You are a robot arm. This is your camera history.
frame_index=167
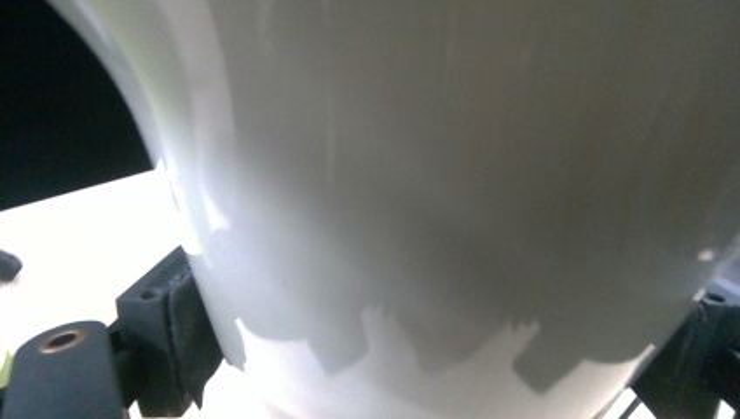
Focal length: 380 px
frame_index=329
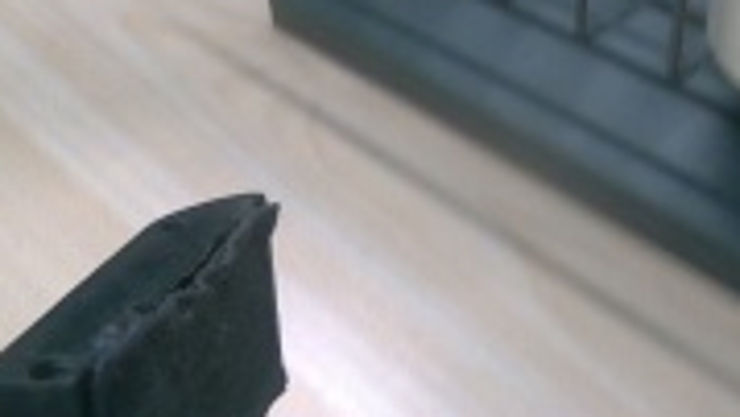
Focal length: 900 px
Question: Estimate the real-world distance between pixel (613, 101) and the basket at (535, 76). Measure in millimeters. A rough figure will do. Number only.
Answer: 24

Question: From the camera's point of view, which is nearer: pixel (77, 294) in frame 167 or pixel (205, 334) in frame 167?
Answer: pixel (205, 334) in frame 167

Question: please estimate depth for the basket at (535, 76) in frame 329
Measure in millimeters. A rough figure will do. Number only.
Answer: 245

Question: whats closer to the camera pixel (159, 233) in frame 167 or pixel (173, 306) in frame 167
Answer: pixel (173, 306) in frame 167

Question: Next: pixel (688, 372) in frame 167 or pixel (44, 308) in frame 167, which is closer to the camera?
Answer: pixel (688, 372) in frame 167

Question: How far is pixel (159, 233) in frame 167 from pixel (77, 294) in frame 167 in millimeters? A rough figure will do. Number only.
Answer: 89

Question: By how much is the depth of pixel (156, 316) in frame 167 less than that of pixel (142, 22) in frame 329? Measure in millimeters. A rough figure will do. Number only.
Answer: 261

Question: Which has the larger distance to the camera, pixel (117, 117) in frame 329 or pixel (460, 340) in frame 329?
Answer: pixel (117, 117) in frame 329

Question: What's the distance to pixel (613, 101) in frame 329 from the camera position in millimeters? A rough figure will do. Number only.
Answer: 233

